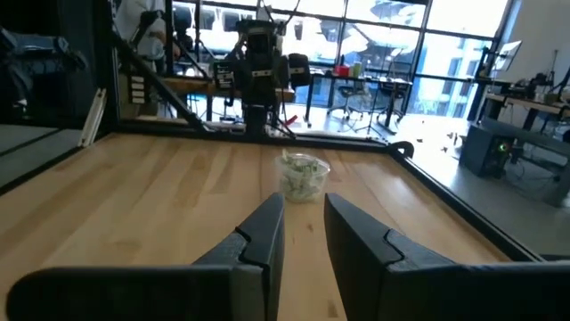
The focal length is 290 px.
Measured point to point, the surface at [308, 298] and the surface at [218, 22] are 405 cm apart.
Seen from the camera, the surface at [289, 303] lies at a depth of 29 cm.
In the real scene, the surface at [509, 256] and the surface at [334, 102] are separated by 432 cm, point to point.
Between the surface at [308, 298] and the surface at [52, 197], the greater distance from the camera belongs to the surface at [52, 197].
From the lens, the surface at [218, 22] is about 376 cm away.
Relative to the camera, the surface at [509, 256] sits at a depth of 40 cm.
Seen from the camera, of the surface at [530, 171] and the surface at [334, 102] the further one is the surface at [334, 102].
